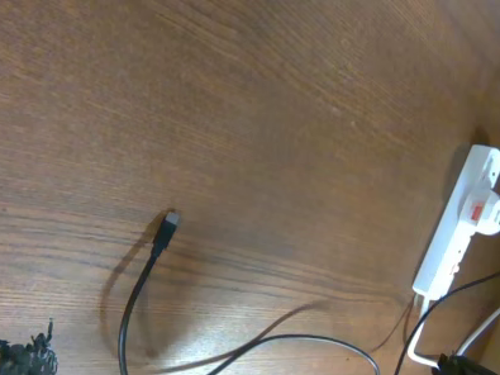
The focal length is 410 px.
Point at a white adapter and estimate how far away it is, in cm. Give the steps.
Position in the image: (475, 209)
Edges: (442, 215), (488, 235)
Apparent size = √((488 - 442)² + (235 - 215)²) = 50 px
Physical size ≈ 5.9 cm
Depth = focal length × physical size / apparent size = 410 × 5.9 / 50 = 48.4 cm
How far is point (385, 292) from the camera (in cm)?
50.6
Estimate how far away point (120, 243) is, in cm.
27.3
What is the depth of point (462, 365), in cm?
9.2
